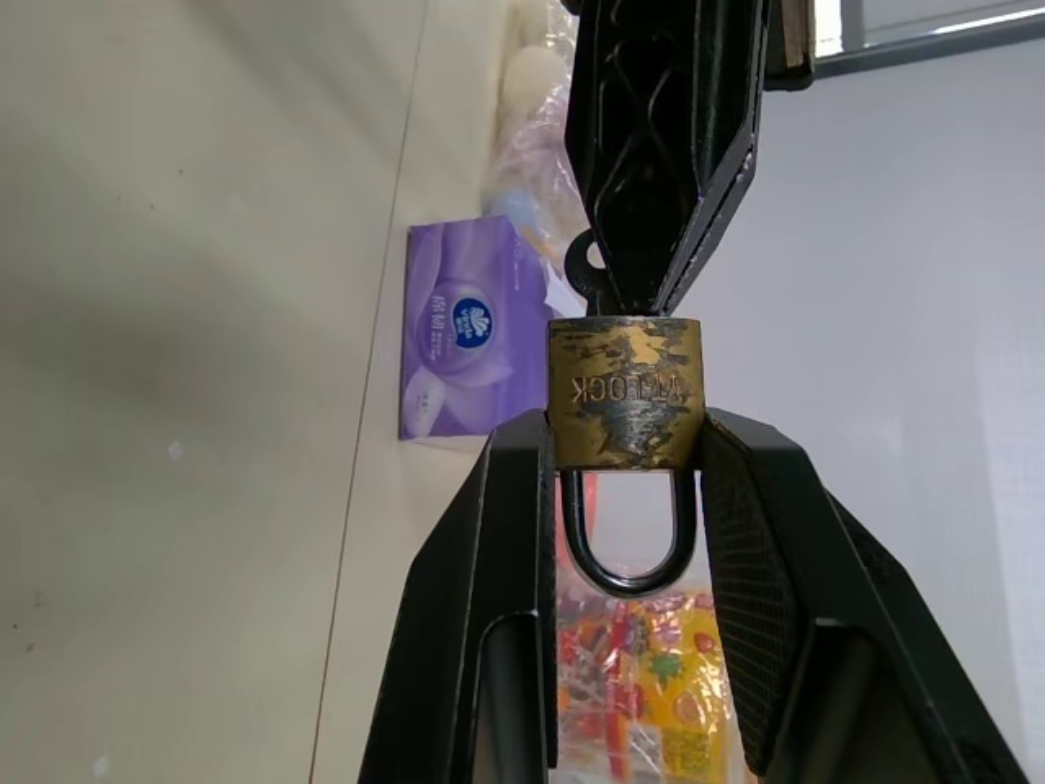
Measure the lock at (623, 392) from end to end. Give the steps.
Actual span: about 2.4 cm
Edges: (549, 392), (702, 392)
Span in pixels = 702 - 549 = 153 px
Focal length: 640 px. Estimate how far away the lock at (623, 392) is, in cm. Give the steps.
Depth = focal length * actual span / span in pixels = 640 * 2.4 / 153 = 10.0 cm
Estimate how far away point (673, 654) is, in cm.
40.6
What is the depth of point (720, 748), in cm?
39.7
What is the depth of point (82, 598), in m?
0.176
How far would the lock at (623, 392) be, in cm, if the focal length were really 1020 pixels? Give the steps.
Depth = focal length * actual span / span in pixels = 1020 * 2.4 / 153 = 16.0 cm
